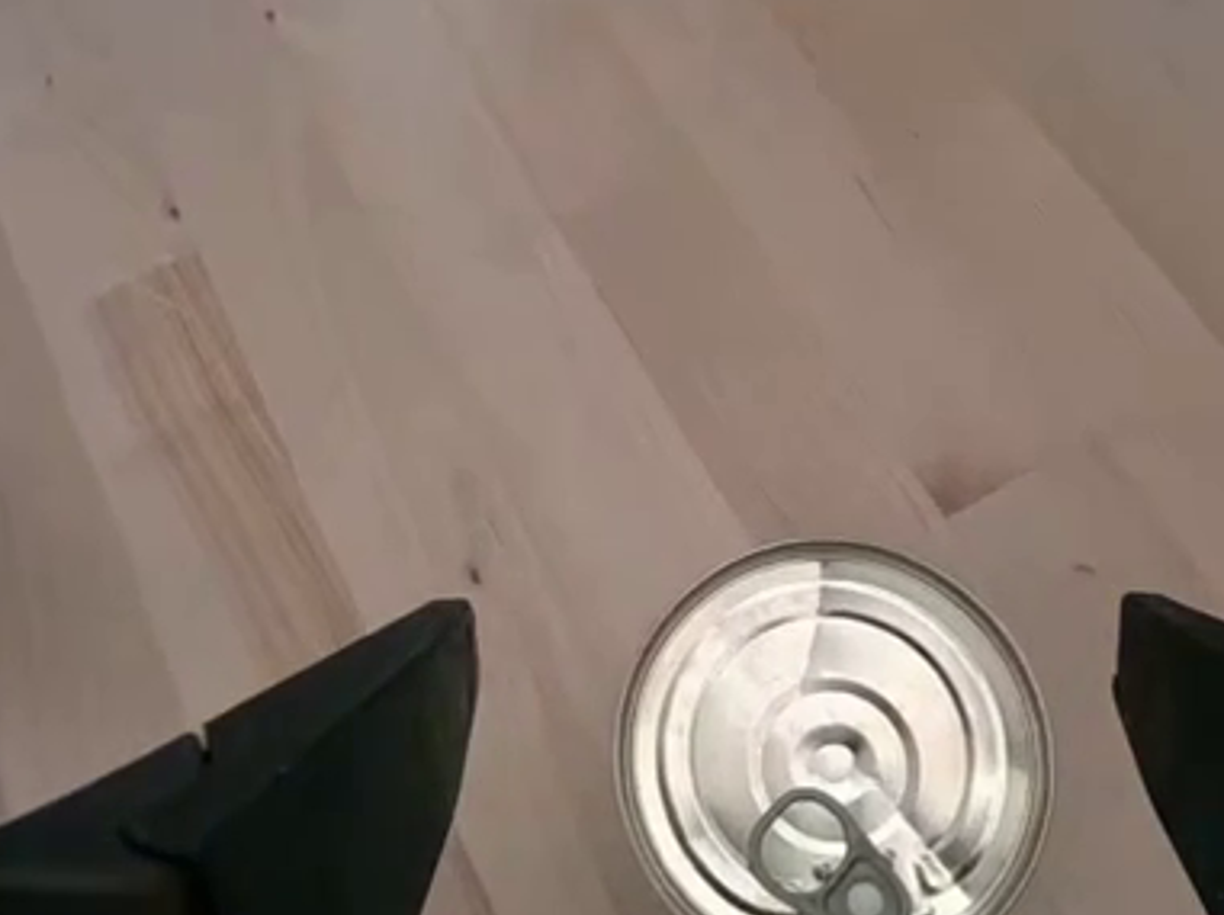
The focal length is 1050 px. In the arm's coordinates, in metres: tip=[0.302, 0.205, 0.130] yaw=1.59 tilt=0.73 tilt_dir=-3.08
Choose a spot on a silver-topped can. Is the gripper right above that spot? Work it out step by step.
Silver-topped can: pixel (833, 756)
Spot straight below the gripper: (779, 754)
Gap right in the picture ≈ 0.011 m
Gap up in the picture ≈ 0.000 m
Picture right, in the arm's axes = (cos(yaw), sin(yaw)) = (cos(1.59), sin(1.59)) = (-0.019, 1.000)
Picture up, in the arm's axes = (-sin(yaw), cos(yaw)) = (-1.000, -0.019)
Move = gap right × picture right + gap up × picture up = 0.011 × (-0.019, 1.000) + 0.000 × (-1.000, -0.019) = (0.000, 0.011) m
Target = tip + move = (0.302, 0.205) + (0.000, 0.011) = (0.302, 0.216) m
Distance to move = √(0.000² + 0.011²) = 0.011 m
Lined up (within 0.02 m)? 0.011 < 0.02, so yes
